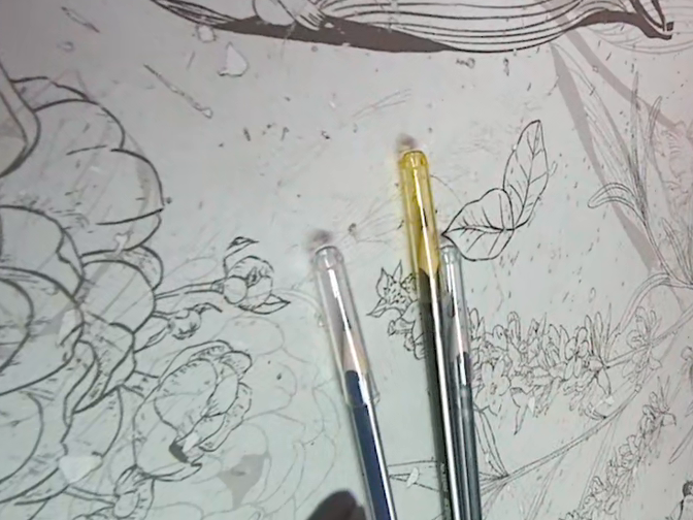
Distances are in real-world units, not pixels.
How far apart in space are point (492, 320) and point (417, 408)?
0.044 m

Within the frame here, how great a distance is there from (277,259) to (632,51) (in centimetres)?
20.6

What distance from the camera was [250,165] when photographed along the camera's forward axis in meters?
0.199

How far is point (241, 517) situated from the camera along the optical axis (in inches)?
8.66

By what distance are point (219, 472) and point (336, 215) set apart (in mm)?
69

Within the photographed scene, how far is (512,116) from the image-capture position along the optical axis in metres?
0.262

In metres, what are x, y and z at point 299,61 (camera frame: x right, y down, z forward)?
(-0.012, -0.052, 0.201)

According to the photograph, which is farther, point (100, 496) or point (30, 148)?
point (100, 496)

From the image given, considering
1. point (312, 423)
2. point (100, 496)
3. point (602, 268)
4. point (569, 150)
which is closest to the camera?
point (100, 496)

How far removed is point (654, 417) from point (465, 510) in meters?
0.169

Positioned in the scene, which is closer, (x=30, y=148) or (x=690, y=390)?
(x=30, y=148)

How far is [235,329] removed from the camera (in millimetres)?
207

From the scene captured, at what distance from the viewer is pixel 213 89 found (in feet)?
0.619

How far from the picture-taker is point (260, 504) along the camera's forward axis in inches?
8.77

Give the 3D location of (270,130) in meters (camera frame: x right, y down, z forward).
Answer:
(-0.019, -0.033, 0.200)

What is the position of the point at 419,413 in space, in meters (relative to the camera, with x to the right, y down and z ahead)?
(0.027, 0.049, 0.259)

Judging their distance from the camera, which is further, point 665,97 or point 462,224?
point 665,97

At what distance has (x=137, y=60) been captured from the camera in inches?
6.94

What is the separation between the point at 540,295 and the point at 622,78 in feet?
0.352

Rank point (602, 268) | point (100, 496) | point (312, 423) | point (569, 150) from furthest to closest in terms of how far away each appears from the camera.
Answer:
point (602, 268) > point (569, 150) > point (312, 423) > point (100, 496)

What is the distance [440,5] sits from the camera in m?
0.228

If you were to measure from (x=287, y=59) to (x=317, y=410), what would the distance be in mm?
97

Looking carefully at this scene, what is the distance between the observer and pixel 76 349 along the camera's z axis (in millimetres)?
183
